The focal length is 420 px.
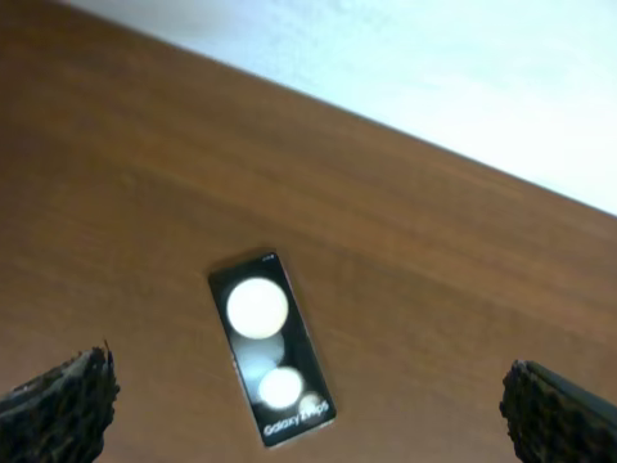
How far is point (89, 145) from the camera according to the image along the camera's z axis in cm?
43.4

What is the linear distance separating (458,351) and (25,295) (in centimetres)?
41.5

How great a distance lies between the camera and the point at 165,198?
16.79 inches

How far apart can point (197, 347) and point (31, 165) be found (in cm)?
24.9

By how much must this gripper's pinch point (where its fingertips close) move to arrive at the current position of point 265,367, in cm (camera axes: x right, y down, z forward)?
(-4.1, 9.1, 29.1)

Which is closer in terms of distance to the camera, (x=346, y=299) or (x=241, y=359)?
(x=241, y=359)

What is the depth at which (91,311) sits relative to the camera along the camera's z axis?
0.388 meters

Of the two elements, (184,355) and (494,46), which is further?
(184,355)

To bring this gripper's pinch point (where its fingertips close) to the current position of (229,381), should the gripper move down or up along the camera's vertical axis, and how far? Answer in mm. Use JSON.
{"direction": "down", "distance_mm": 103}

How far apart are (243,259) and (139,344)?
0.122 meters

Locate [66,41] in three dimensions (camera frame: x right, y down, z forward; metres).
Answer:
(-0.269, -0.210, 0.466)

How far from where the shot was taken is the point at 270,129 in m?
0.462

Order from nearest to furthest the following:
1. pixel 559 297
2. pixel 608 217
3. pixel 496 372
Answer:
pixel 496 372 → pixel 559 297 → pixel 608 217

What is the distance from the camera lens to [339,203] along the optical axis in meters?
0.445

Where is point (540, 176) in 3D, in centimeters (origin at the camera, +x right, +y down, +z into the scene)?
(26.2, -6.2, 46.3)

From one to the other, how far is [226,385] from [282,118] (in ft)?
0.928

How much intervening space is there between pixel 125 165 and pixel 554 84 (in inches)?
16.06

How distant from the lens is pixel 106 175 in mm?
427

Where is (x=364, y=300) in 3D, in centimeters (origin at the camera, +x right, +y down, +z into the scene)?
(5.6, 6.9, 41.8)

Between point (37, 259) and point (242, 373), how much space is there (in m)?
0.221

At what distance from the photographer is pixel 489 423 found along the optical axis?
39.4 cm

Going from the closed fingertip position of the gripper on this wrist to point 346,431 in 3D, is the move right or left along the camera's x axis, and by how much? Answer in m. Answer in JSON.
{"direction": "right", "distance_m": 0.034}

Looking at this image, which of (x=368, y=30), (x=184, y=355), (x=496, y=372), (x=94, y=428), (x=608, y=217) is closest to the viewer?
(x=94, y=428)

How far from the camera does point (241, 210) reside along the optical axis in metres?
0.431

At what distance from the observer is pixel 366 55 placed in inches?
15.14

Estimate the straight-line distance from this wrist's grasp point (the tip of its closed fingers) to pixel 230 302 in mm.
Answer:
316

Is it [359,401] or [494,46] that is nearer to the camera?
[494,46]
